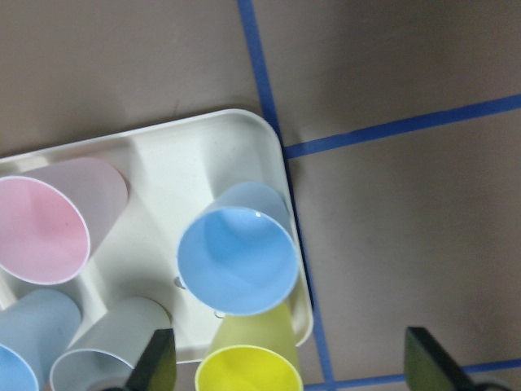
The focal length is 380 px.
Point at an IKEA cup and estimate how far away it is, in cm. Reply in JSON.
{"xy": [252, 356], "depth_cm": 32.4}
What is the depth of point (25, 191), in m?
0.24
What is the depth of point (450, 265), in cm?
31.4
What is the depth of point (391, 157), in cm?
28.7
